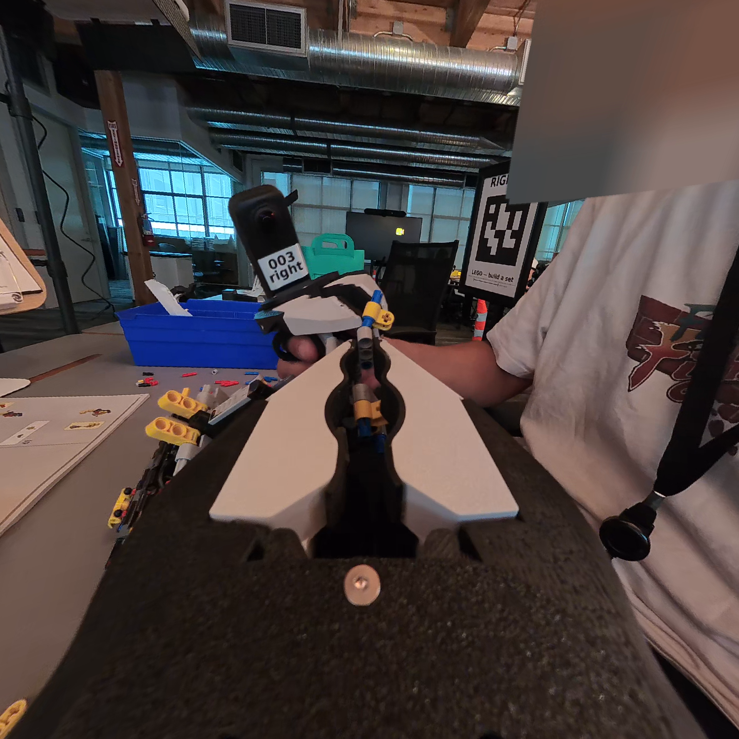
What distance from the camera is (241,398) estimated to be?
0.153m

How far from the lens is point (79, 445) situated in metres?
0.348

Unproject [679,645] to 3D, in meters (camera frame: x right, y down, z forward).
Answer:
(0.235, 0.209, 0.235)

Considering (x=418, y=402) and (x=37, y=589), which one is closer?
(x=418, y=402)

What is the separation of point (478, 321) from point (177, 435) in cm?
232.5

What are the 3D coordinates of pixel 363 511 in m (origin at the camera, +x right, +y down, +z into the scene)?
(-0.005, 0.118, 0.258)

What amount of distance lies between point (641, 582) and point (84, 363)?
0.851m

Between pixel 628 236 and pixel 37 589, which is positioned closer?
pixel 37 589

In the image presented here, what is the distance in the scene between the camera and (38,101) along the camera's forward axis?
3.802m

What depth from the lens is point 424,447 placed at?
7.9 centimetres

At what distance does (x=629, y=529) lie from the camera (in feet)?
0.802

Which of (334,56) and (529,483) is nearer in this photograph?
(529,483)

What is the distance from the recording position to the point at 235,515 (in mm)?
64

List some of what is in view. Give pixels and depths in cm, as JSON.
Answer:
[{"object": "blue bin", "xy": [192, 335], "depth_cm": 57.5}, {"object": "instruction booklet", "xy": [59, 435], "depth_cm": 36.2}, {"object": "yellow connector", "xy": [378, 316], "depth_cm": 14.9}]

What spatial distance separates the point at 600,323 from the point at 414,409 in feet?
1.072

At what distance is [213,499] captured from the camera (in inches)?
2.62

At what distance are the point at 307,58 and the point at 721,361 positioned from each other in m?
3.906

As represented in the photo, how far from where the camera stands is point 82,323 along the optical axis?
3478 mm
